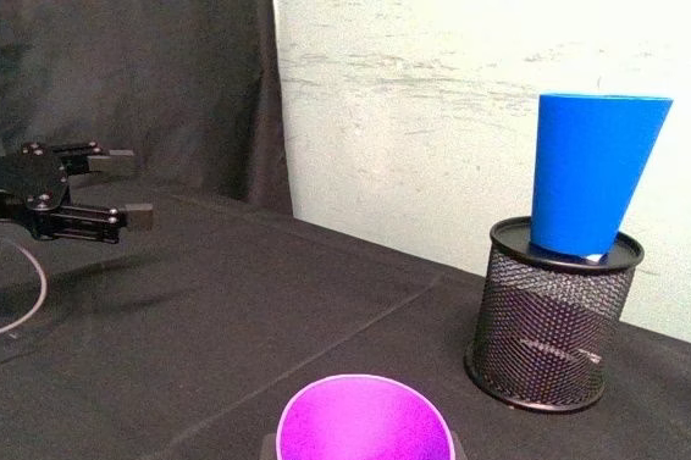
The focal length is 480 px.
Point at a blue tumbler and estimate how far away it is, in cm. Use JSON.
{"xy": [596, 139], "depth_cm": 23.5}
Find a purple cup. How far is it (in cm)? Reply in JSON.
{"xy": [365, 448], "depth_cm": 17.0}
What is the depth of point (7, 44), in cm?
63.8
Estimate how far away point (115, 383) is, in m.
0.31
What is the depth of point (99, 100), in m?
0.73
